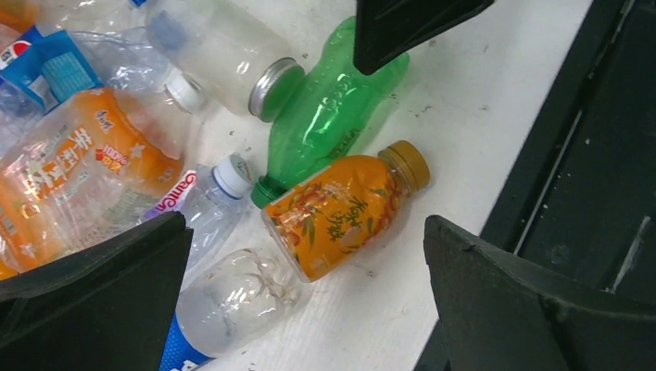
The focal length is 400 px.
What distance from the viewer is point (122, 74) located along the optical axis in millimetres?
366

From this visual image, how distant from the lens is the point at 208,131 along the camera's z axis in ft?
1.195

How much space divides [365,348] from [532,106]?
22.9 centimetres

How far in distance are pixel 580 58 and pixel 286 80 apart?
8.97 inches

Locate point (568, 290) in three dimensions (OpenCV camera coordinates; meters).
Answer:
(0.048, 0.021, 0.080)

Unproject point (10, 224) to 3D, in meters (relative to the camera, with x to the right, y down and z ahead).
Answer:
(-0.250, 0.031, 0.306)

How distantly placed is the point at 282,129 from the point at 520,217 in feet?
0.631

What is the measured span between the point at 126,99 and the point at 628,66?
0.392m

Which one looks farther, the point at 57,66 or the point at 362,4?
the point at 57,66

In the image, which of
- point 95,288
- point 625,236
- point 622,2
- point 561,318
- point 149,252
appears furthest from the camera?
point 622,2

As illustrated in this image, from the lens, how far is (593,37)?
12.22 inches

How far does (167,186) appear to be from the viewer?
1.092 ft

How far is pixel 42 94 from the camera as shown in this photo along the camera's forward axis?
0.329m

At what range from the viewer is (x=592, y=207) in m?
0.295

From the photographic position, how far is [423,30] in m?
0.203

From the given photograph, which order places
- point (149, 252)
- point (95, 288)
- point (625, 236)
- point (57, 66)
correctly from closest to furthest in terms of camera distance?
point (95, 288) < point (149, 252) < point (625, 236) < point (57, 66)

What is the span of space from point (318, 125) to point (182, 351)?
0.188 metres

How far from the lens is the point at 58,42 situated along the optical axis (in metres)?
0.330

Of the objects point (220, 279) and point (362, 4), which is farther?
point (220, 279)

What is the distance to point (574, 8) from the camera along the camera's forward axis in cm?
31.5

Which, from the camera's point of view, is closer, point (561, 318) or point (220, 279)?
point (561, 318)

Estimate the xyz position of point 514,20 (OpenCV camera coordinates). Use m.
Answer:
(0.151, -0.133, 0.323)

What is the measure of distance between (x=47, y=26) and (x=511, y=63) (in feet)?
1.309
